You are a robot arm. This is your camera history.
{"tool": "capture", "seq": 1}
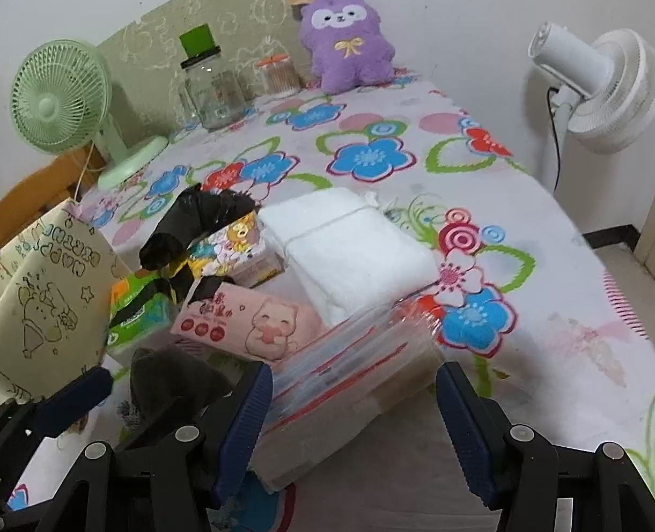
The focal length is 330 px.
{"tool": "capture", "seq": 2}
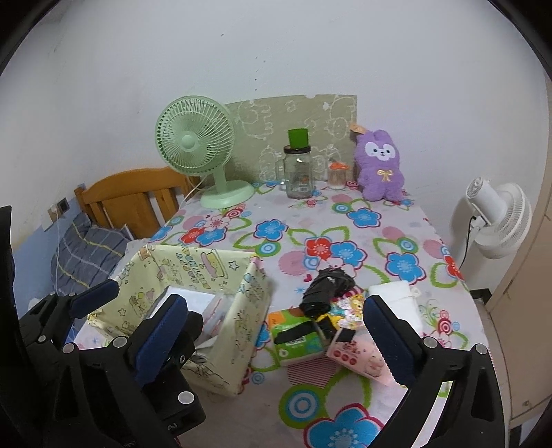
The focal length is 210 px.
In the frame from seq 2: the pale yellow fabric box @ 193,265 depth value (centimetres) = 28.9
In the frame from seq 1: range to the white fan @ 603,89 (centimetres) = 37.7
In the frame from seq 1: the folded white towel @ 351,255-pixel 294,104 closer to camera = folded white towel @ 351,255
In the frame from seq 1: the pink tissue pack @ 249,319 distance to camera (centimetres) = 17.5
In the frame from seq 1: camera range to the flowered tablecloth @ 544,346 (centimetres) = 13.2
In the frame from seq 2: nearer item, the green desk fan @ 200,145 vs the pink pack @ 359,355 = pink pack
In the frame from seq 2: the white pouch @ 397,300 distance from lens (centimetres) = 24.8
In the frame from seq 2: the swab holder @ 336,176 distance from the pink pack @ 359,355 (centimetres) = 50.0
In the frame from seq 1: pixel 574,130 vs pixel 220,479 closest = pixel 220,479
